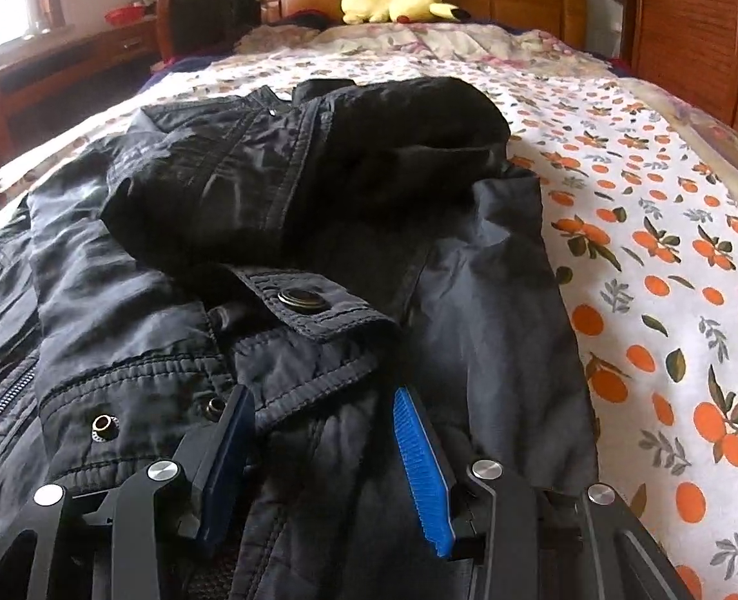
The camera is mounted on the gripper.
Depth check: is pixel (41, 373) in front of pixel (591, 44) from the camera's point of view? Write 1 for yes and 0 for no.
=> 1
What is the distance between the camera and pixel (437, 345)? In inches, please. Roughly is fine.
=> 6 inches
Between pixel (430, 129) and pixel (593, 491), which is at greater depth?
=> pixel (430, 129)
Seen from the camera, which is farther off, pixel (434, 503) or the black jacket at (261, 257)?
=> the black jacket at (261, 257)
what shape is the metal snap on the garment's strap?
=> round
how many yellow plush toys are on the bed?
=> just one
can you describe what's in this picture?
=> a dark jacket is lying on a bed with an orange fruit-patterned sheet, with two gripper fingers reaching in from the bottom and a yellow plush toy at the far end.
